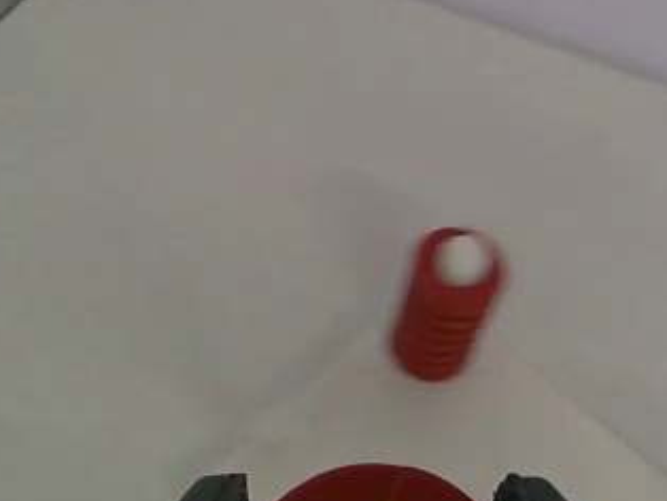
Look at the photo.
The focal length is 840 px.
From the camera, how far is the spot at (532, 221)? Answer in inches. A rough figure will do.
approx. 14 inches
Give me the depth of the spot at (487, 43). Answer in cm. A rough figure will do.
approx. 41 centimeters
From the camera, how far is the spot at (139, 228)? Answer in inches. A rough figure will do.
approx. 13 inches
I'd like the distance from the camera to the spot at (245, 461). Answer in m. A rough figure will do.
approx. 0.27 meters
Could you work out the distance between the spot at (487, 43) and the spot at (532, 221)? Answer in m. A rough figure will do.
approx. 0.11 meters
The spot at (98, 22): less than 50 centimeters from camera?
yes
